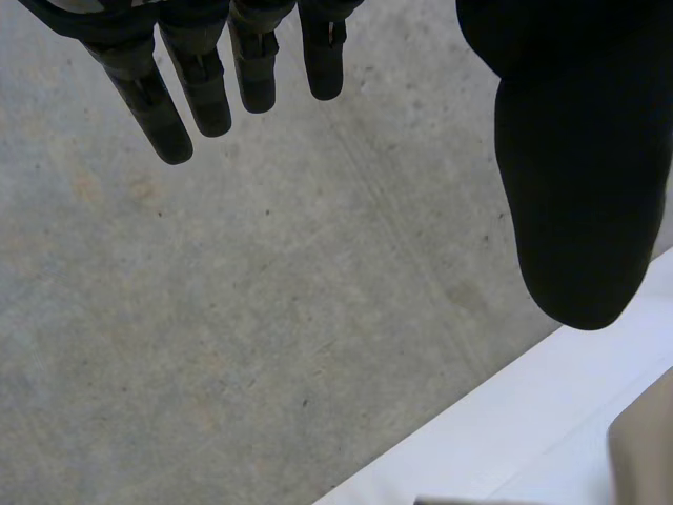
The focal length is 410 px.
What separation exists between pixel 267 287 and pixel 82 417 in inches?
9.38

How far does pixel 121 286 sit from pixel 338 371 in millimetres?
265

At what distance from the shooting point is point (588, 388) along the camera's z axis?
381 millimetres

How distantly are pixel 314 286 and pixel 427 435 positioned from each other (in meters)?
0.214

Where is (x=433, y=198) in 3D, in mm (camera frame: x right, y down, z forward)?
(126, -76, 540)

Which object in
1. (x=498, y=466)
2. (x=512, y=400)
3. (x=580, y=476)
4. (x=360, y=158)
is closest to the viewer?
(x=580, y=476)

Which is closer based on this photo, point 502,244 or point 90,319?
point 90,319

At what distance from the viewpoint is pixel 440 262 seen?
1.741 ft

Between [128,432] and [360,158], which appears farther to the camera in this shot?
[360,158]

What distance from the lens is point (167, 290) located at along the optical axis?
46.6 centimetres

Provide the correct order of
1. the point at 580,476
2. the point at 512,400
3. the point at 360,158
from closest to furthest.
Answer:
the point at 580,476
the point at 512,400
the point at 360,158

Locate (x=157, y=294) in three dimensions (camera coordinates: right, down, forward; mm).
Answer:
(-203, 43, 464)

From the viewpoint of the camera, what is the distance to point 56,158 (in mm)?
461

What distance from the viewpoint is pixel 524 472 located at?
324 millimetres

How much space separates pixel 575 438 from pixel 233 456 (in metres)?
0.343

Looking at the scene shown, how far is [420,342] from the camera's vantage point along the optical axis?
0.513m

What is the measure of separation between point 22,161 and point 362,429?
0.492 m

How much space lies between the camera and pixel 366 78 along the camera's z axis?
54.2cm

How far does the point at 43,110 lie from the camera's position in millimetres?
464

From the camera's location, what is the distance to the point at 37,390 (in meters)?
0.432

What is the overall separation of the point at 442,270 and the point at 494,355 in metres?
0.128

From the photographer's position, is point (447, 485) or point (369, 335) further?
point (369, 335)

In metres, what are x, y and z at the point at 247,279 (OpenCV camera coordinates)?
(-0.105, 0.027, 0.484)
